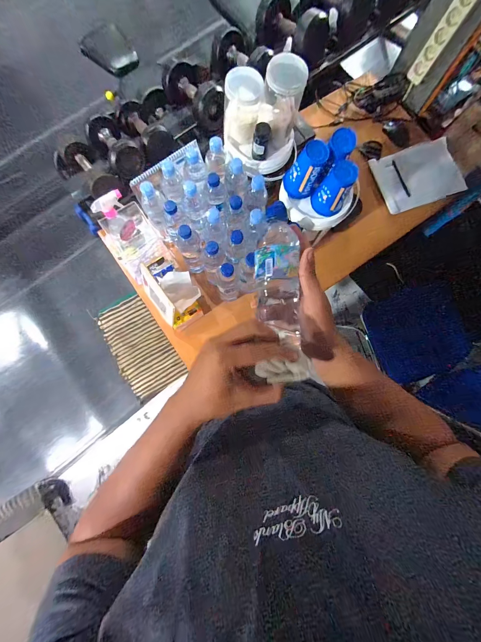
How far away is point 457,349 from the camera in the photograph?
42.94 inches

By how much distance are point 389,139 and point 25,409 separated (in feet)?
8.023

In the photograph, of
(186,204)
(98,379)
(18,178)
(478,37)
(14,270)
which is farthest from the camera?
(18,178)

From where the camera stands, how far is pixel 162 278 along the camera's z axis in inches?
29.96

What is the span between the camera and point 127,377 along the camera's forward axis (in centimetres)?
156.2

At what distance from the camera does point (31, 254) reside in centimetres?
181.4

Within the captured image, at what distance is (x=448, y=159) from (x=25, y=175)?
9.174 feet

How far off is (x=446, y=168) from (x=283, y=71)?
2.736ft

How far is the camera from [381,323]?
126.0 centimetres

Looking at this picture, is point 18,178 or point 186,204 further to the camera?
point 18,178

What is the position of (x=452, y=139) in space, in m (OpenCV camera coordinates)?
(1.294, -1.107, 1.580)

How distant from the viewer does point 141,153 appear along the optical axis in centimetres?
80.8

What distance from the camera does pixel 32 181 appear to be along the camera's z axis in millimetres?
2096

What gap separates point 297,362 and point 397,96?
4.596 feet

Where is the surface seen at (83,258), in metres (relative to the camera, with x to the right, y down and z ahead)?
(-1.069, -0.423, 1.758)

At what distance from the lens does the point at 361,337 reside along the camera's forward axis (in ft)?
4.311

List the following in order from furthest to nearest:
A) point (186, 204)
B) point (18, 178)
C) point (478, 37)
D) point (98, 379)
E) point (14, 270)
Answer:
point (18, 178), point (14, 270), point (98, 379), point (478, 37), point (186, 204)

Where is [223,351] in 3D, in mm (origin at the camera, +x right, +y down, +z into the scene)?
(-18, 32, 269)

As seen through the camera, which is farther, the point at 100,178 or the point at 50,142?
the point at 50,142

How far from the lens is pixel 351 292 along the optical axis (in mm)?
1789

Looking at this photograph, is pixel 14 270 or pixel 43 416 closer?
pixel 43 416

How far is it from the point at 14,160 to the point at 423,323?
298.2 cm

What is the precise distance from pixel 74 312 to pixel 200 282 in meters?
1.322
